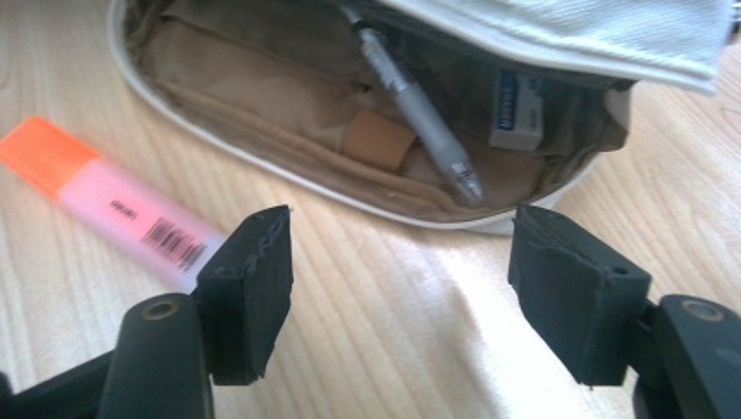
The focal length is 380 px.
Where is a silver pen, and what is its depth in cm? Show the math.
Pixel: (451, 161)
Edge pixels: (401, 110), (426, 94)
Span in pixels = √((426 - 401)² + (110 - 94)²) = 30 px
Real span ≈ 1.2 cm
Distance = focal length · real span / span in pixels = 380 · 1.2 / 30 = 15.2 cm
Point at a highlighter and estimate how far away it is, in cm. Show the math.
Pixel: (131, 213)
Edge pixels: (91, 224), (126, 172)
Span in pixels = √((126 - 91)² + (224 - 172)²) = 63 px
Real span ≈ 2.3 cm
Distance = focal length · real span / span in pixels = 380 · 2.3 / 63 = 13.9 cm
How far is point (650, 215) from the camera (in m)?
0.150
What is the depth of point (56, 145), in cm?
15.3
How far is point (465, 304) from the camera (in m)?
0.138
